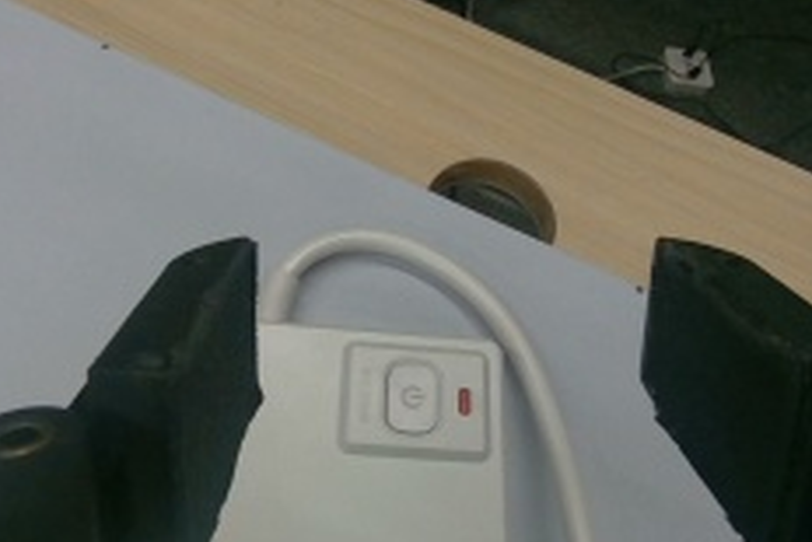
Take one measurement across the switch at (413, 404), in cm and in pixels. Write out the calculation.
True span ≈ 1.8 cm
Opposite edges: (413, 361), (413, 431)
Apparent span = 431 - 361 = 70 px
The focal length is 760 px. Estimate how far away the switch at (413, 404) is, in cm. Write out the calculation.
Distance from the camera = focal length × true span / apparent span = 760 × 1.8 / 70 = 19.5 cm
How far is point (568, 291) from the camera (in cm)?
24.4
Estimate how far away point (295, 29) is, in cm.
31.1
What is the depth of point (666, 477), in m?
0.22
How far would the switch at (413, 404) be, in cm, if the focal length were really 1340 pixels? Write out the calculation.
Distance from the camera = focal length × true span / apparent span = 1340 × 1.8 / 70 = 34.5 cm
